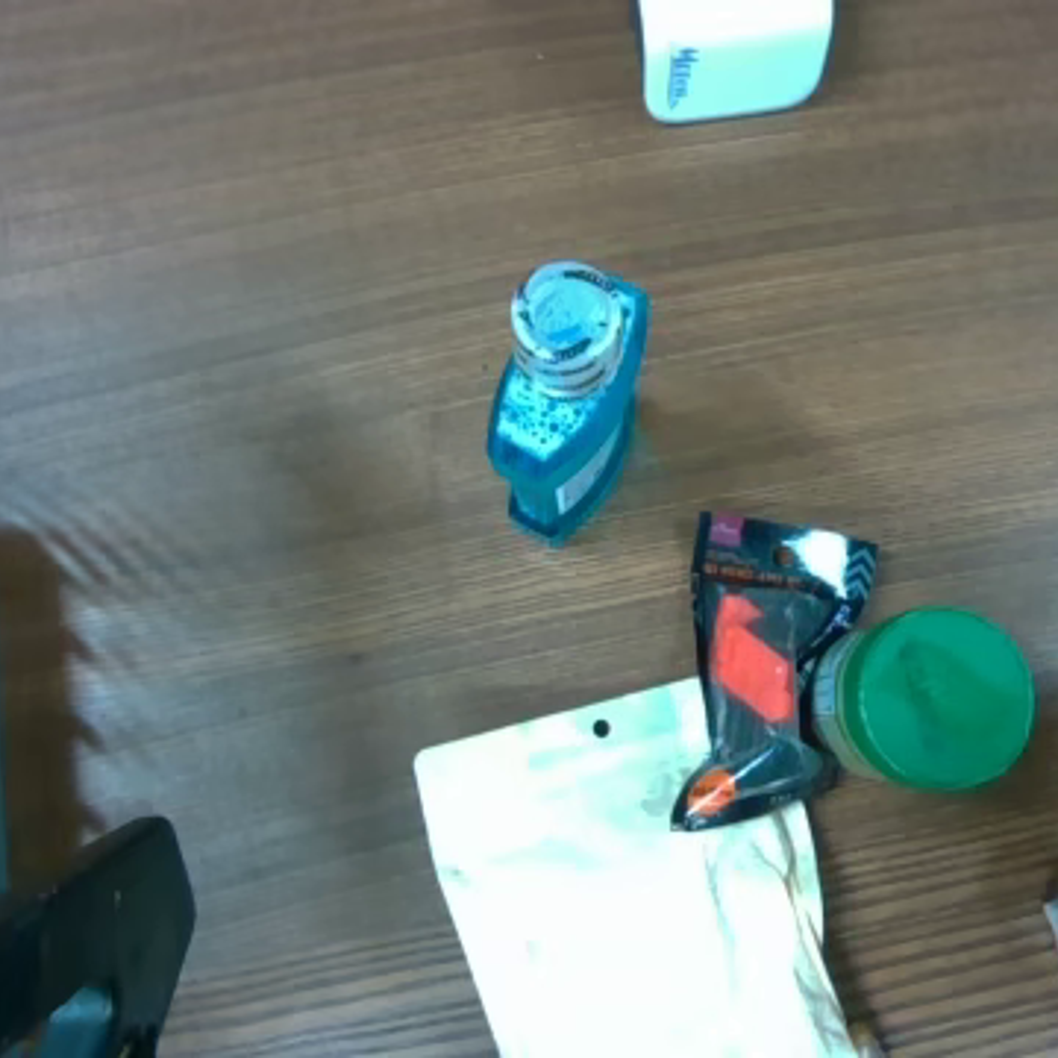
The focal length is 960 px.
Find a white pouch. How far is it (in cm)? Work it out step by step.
Position in the image: (642, 927)
Edge pixels: (464, 944), (815, 857)
Apparent size = √((815 − 464)² + (944 − 857)²) = 362 px
Actual size ≈ 14.2 cm
Distance from the camera = focal length × actual size ÷ apparent size = 960 × 14.2 ÷ 362 = 37.7 cm
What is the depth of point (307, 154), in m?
0.463
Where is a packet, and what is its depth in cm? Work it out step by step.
Position in the image: (777, 574)
Edge pixels: (748, 818), (789, 527)
Apparent size = √((789 − 748)² + (818 − 527)²) = 294 px
Actual size ≈ 12.4 cm
Distance from the camera = focal length × actual size ÷ apparent size = 960 × 12.4 ÷ 294 = 40.5 cm
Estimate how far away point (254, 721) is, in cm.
40.7
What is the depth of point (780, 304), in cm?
46.3
